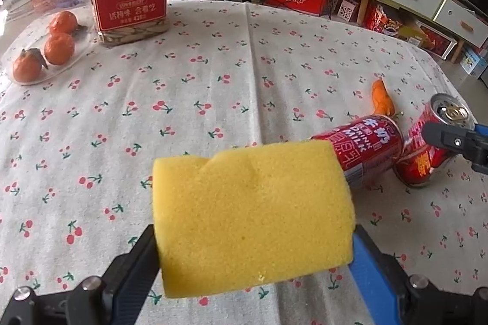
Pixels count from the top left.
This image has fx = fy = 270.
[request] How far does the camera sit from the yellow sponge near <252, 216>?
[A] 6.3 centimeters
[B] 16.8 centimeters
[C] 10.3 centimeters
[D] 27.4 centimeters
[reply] [C] 10.3 centimeters
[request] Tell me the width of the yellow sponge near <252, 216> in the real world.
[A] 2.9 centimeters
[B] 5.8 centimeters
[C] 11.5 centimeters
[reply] [B] 5.8 centimeters
